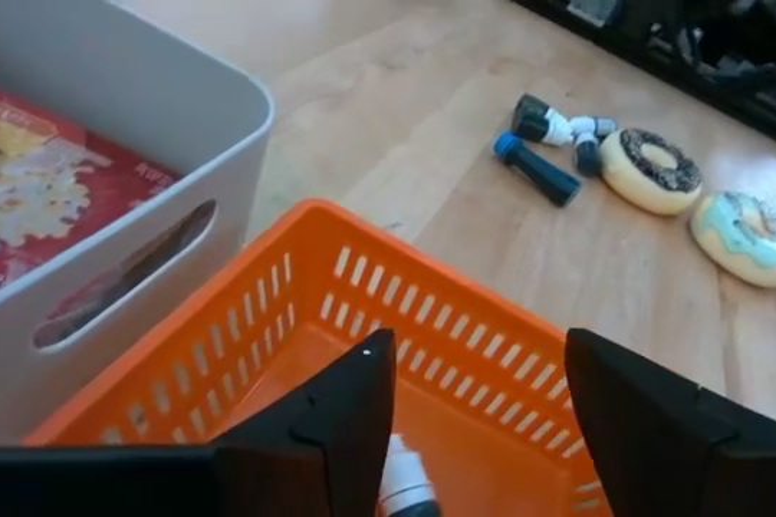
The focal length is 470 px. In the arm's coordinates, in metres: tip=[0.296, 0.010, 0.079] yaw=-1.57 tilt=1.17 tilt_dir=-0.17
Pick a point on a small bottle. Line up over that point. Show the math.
Small bottle: at (408, 496)
Going straight down, the gripper lands at: (380, 475)
Gap right in the picture ≈ 0.007 m
Gap up in the picture ≈ -0.009 m
Picture right, in the arm's axes = (cos(yaw), sin(yaw)) = (cos(-1.57), sin(-1.57)) = (0.001, -1.000)
Picture up, in the arm's axes = (-sin(yaw), cos(yaw)) = (1.000, 0.001)
Move = gap right × picture right + gap up × picture up = 0.007 × (0.001, -1.000) + (-0.009) × (1.000, 0.001) = (-0.009, -0.007) m
Target = tip + move = (0.296, 0.010) + (-0.009, -0.007) = (0.287, 0.003) m
Distance to move = √((-0.009)² + (-0.007)²) = 0.011 m
Already lined up (within 0.02 m)? 0.011 < 0.02, so yes
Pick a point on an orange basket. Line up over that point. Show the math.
Orange basket: at (328, 280)
Going straight down, the gripper lands at: (380, 475)
Gap right in the picture ≈ -0.035 m
Gap up in the picture ≈ 0.058 m
Picture right, in the arm's axes = (cos(yaw), sin(yaw)) = (cos(-1.57), sin(-1.57)) = (0.001, -1.000)
Picture up, in the arm's axes = (-sin(yaw), cos(yaw)) = (1.000, 0.001)
Move = gap right × picture right + gap up × picture up = -0.035 × (0.001, -1.000) + 0.058 × (1.000, 0.001) = (0.058, 0.035) m
Target = tip + move = (0.296, 0.010) + (0.058, 0.035) = (0.354, 0.045) m
Distance to move = √(0.058² + 0.035²) = 0.068 m
Already lined up (within 0.02 m)? 0.068 ≥ 0.02, so no
